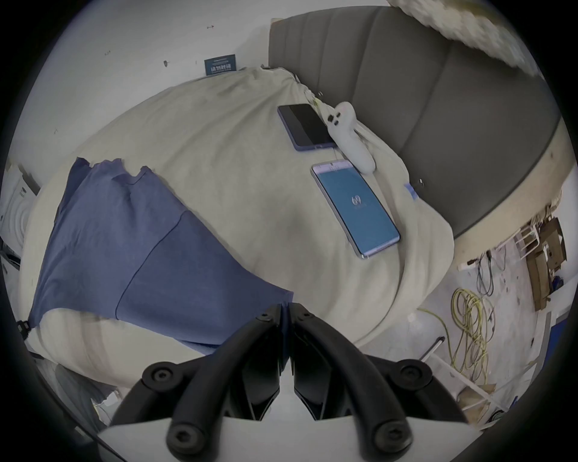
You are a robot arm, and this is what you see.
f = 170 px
Of point (189, 206) and point (200, 108), the one sitting further away is point (200, 108).
As far as I can tell, point (303, 251) is 19cm from the camera.
Between point (200, 246) and point (194, 336), the object deeper in the scene is point (200, 246).
Looking through the camera, point (197, 237) is about 18cm away.
Measured from the camera, point (174, 269) is 17cm away.
